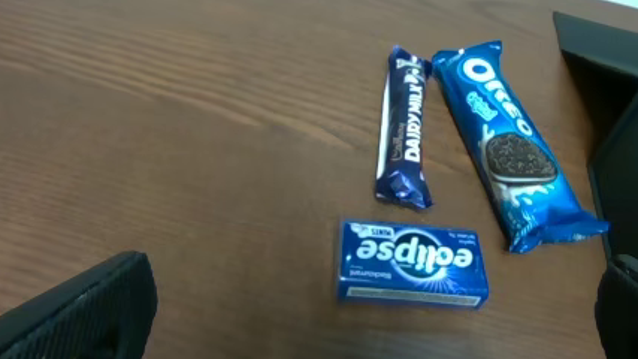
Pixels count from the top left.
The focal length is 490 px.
What's the actual width across the blue Eclipse box (cm)? No need to be exact.
~4 cm
I'd like the real length of the blue Eclipse box, please. Give it in cm. No need to be exact.
~8 cm
What's the depth to the blue Oreo packet located at column 543, row 217 (cm)? No need to be exact.
~27 cm
In three-dimensional space, how far apart are the blue Oreo packet located at column 543, row 217 and the blue Eclipse box located at column 407, row 264 (cm)? No need to be exact.
~8 cm
Checking: how far is the blue Eclipse box from my camera right now (cm)? No need to be exact.
~25 cm
